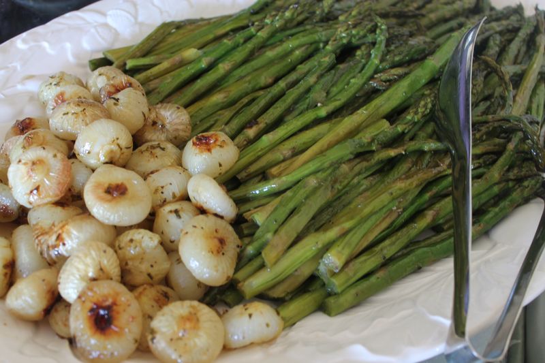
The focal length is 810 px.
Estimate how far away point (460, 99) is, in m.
0.555
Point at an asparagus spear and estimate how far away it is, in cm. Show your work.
Pixel: (423, 256)
Opposite edges: (325, 311), (539, 182)
Apparent span = sqrt((539 - 325)**2 + (311 - 182)**2) = 250 px
Actual span ~ 16.0 cm
Distance from the camera = focal length * actual span / apparent span = 810 * 16.0 / 250 = 51.8 cm
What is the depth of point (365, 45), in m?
0.649
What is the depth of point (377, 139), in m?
0.563
